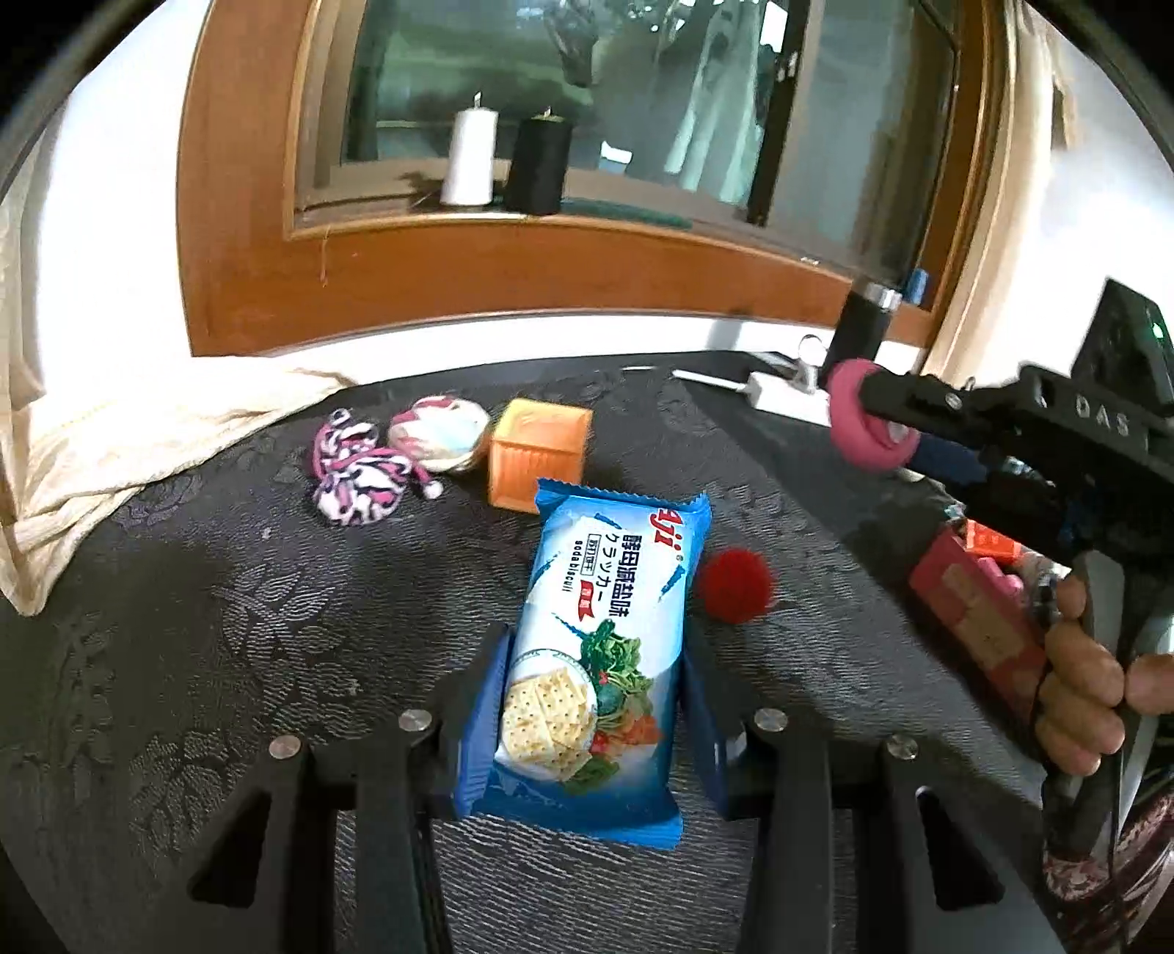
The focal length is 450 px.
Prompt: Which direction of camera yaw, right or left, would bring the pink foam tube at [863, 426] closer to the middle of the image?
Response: Right

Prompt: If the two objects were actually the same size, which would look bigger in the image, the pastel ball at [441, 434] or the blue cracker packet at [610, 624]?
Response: The blue cracker packet

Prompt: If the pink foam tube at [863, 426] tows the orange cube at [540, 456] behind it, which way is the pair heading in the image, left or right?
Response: Right

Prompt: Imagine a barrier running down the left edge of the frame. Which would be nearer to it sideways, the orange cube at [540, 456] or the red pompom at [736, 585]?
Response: The orange cube

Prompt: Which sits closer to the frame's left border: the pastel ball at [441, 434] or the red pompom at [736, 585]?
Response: The pastel ball

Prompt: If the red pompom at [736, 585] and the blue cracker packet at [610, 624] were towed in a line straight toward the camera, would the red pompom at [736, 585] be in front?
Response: No

